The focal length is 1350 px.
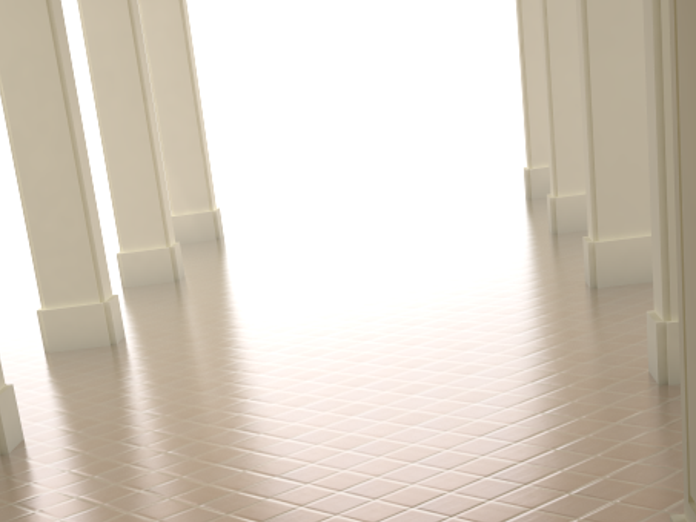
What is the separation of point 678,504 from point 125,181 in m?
11.3

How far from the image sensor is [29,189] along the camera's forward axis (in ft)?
43.3

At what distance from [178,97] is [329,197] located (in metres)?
4.96

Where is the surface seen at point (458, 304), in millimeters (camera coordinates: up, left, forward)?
(-426, -1051, 13131)

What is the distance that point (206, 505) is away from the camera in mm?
7813

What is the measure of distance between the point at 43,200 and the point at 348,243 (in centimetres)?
607

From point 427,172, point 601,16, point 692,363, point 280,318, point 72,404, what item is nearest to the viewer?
point 692,363

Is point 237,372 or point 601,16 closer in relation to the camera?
point 237,372

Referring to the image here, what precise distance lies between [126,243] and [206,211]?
3.86 meters

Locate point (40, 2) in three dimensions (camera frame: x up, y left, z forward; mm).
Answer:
(2315, 2818, 12941)

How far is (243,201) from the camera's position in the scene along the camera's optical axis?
1037 inches

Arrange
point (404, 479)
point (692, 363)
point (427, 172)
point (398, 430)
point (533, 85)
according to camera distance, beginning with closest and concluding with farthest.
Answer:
point (692, 363) → point (404, 479) → point (398, 430) → point (533, 85) → point (427, 172)

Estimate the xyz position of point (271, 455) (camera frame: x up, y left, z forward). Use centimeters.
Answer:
(-125, 49, 873)

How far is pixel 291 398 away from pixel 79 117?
4.50m

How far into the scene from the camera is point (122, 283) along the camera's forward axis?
56.5 feet

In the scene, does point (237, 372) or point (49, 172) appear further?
point (49, 172)

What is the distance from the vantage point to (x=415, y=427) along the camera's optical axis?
8.98 metres

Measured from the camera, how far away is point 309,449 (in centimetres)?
877

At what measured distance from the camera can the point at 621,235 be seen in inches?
512

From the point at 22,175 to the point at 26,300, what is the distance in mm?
4359

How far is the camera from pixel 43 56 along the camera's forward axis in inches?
512

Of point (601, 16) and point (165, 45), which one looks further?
point (165, 45)

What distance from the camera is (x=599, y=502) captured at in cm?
708
